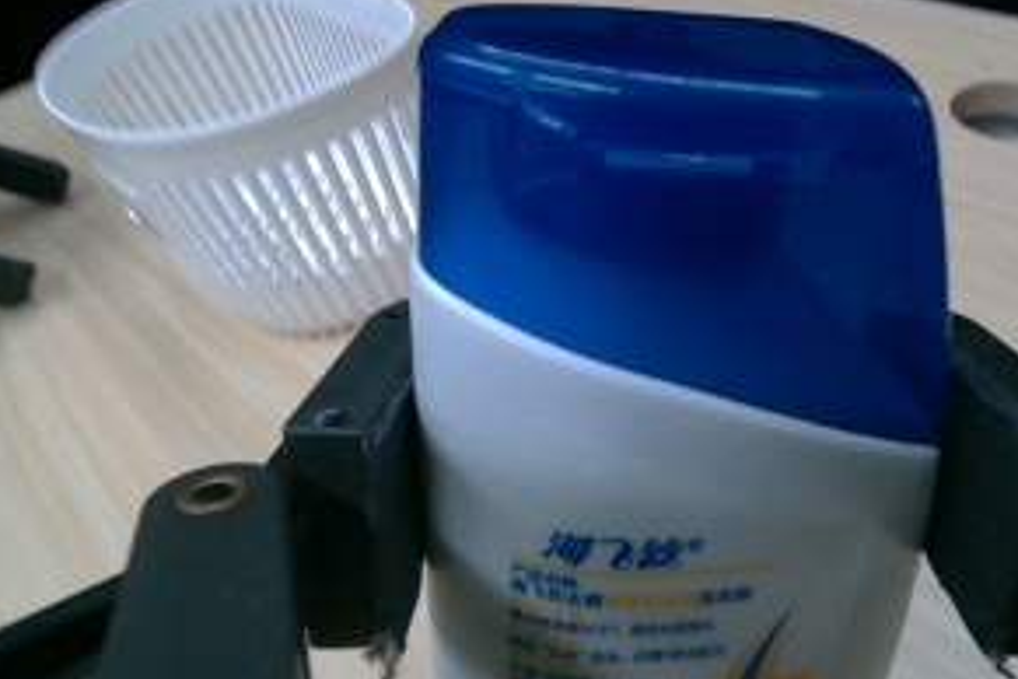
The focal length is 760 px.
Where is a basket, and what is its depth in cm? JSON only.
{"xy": [229, 85], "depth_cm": 35.7}
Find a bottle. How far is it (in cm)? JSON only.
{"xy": [680, 264], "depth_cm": 6.4}
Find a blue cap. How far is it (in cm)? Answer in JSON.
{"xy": [680, 173], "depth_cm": 6.1}
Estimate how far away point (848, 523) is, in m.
0.07
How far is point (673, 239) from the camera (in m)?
0.06
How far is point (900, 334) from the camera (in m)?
0.07
